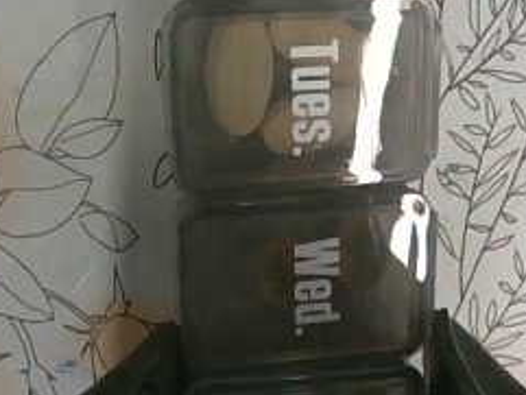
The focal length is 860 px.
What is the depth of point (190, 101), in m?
0.120
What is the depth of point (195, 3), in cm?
11.8
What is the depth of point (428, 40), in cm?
12.6
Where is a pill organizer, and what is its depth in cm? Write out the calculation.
Pixel: (300, 90)
Edges: (171, 99), (436, 83)
Span in pixels = sqrt((436 - 171)^2 + (99 - 83)^2) = 265 px
Physical span ≈ 3.9 cm
Depth = focal length * physical span / span in pixels = 860 * 3.9 / 265 = 12.7 cm
